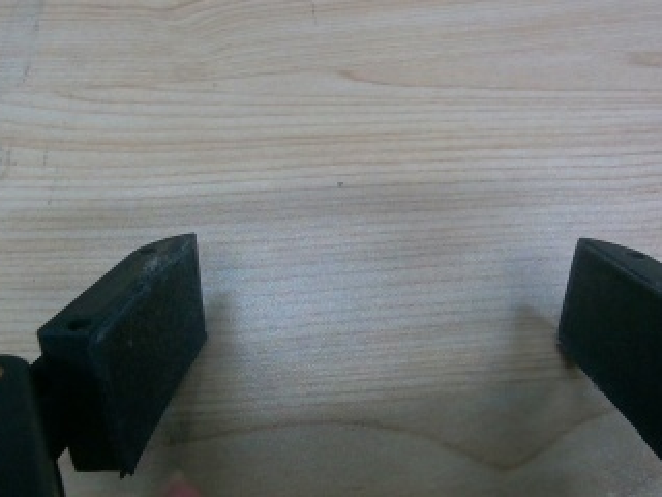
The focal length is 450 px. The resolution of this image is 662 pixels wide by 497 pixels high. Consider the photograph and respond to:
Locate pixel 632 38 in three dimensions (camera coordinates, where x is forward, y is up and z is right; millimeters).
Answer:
(139, 67, 95)

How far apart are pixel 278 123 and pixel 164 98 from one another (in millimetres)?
36

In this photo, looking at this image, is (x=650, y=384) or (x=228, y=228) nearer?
(x=650, y=384)

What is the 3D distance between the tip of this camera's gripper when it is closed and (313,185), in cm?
3.0

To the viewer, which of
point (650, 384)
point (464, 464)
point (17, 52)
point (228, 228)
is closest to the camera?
point (650, 384)

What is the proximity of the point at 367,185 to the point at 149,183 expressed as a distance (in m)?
0.058

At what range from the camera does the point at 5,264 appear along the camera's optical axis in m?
0.111

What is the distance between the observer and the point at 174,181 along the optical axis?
0.395 feet

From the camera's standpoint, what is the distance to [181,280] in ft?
0.264

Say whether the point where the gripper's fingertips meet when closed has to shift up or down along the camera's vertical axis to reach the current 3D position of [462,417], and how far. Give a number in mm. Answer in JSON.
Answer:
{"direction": "down", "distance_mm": 28}

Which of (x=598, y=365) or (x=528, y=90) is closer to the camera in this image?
(x=598, y=365)

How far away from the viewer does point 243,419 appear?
0.094 meters

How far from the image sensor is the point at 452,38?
141 mm

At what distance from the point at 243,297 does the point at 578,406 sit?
7.7 cm

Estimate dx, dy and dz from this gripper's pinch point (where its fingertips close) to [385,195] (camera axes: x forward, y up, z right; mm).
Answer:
(3, 21, 2)

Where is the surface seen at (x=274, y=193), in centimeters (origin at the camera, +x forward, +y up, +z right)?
(11.8, 1.4, -1.5)

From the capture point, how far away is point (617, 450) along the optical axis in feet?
0.289

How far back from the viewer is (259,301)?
105 mm

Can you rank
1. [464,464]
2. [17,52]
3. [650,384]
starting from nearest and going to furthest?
[650,384], [464,464], [17,52]

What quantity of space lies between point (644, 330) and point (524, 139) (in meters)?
0.069

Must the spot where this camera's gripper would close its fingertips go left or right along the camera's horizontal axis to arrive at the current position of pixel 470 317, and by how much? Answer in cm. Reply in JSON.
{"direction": "right", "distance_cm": 2.0}

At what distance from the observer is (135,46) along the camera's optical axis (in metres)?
0.143

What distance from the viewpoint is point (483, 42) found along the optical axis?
140mm

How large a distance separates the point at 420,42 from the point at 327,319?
94mm

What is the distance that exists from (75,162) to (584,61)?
152 millimetres

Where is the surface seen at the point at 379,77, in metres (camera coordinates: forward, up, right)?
(0.134, 0.051, 0.015)

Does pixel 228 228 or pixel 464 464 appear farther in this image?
pixel 228 228
